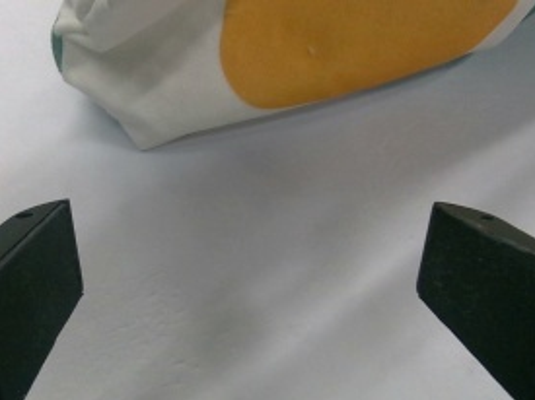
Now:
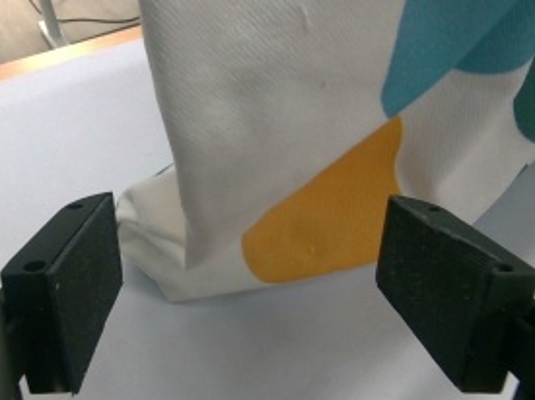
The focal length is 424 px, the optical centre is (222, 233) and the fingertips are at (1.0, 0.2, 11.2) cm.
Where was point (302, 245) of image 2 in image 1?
[298, 46]
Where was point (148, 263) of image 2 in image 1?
[106, 93]
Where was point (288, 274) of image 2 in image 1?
[285, 92]
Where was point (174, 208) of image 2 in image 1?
[125, 4]
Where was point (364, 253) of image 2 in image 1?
[383, 49]
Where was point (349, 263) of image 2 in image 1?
[365, 68]
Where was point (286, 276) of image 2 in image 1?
[282, 95]
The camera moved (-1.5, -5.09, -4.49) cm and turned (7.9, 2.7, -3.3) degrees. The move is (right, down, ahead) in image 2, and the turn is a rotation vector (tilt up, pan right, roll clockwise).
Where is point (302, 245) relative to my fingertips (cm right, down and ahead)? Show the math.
Same point in image 1: (298, 46)
Lens distortion: small
With the camera's turn undone = (298, 46) rotated by (-7.9, -2.7, 3.3) degrees = (283, 117)
Disparity in y = 117 - 245 = -128 px
Pixels from centre = 117 - 233 = -116 px
Depth = (focal length * move down - pixels from centre * move ahead) / disparity = (424 * (-5.09) - (-116) * (-4.49)) / (-128) = (-2158.16 - 520.84) / (-128) = -2679 / (-128) = 20.9 cm
Right of the camera = (x - centre x) * depth / focal length = (302 - 222) * 20.9 / 424 = 3.9 cm
Down from the camera = (y - centre y) * depth / focal length = (245 - 233) * 20.9 / 424 = 0.6 cm
Offset = (right, down, depth) - fingertips = (3.9, 0.6, 20.9) - (1.0, 0.2, 11.2) = (2.9, 0.4, 9.7) cm
Would closing now pinch that exact spot? no
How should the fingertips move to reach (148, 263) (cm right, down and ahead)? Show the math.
Same point in image 1: (106, 93)
Lens distortion: small
With the camera's turn undone = (106, 93) rotated by (-7.9, -2.7, 3.3) degrees = (95, 147)
Disparity in y = 147 - 263 = -116 px
Pixels from centre = 147 - 233 = -86 px
Depth = (focal length * move down - pixels from centre * move ahead) / disparity = (424 * (-5.09) - (-86) * (-4.49)) / (-116) = (-2158.16 - 386.14) / (-116) = -2544.3 / (-116) = 21.9 cm
Right of the camera = (x - centre x) * depth / focal length = (148 - 222) * 21.9 / 424 = -3.8 cm
Down from the camera = (y - centre y) * depth / focal length = (263 - 233) * 21.9 / 424 = 1.5 cm
Offset = (right, down, depth) - fingertips = (-3.8, 1.5, 21.9) - (1.0, 0.2, 11.2) = (-4.8, 1.3, 10.7) cm
Would closing now pinch that exact spot? no
